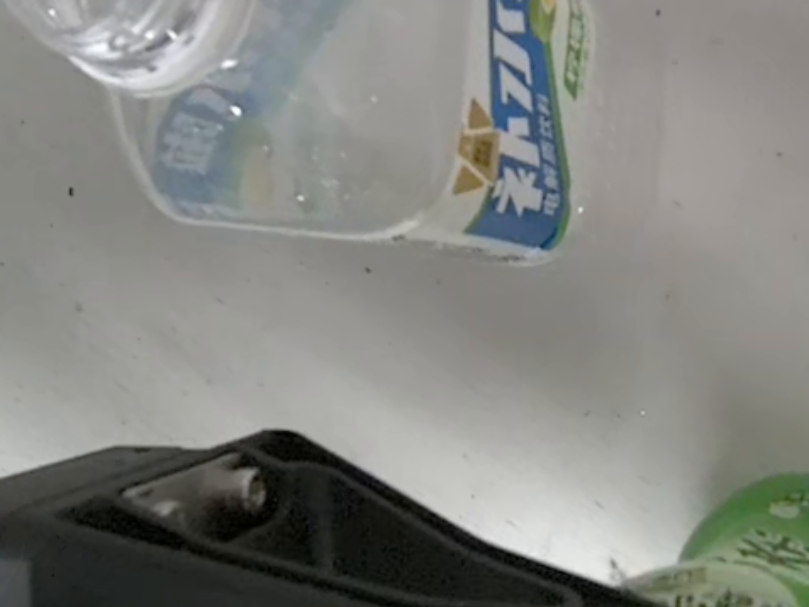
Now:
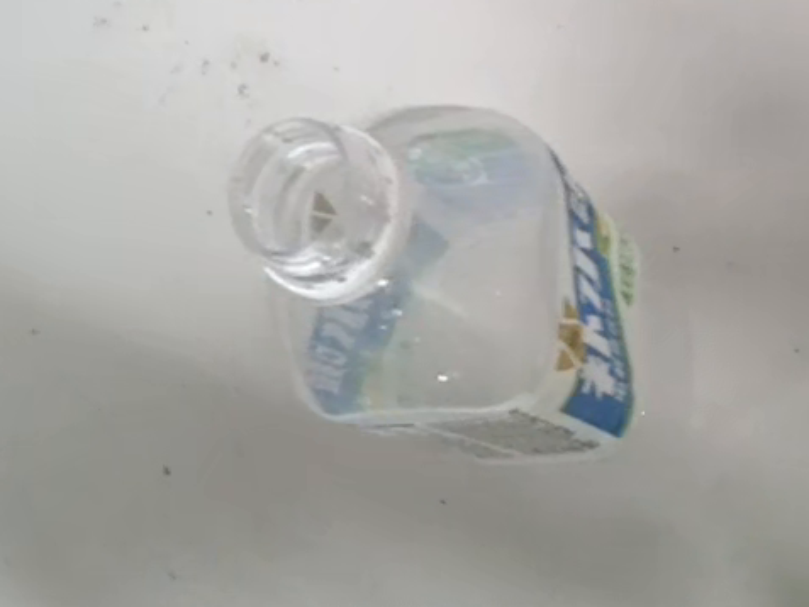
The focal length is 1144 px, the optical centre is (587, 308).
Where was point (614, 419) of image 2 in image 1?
[542, 233]
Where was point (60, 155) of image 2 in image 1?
out of view
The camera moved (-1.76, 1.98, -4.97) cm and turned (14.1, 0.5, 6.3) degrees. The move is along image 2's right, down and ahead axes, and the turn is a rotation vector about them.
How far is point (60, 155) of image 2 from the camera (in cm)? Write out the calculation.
In image 1: out of view, so can't triangulate
Depth by eye ≈ 47.5 cm
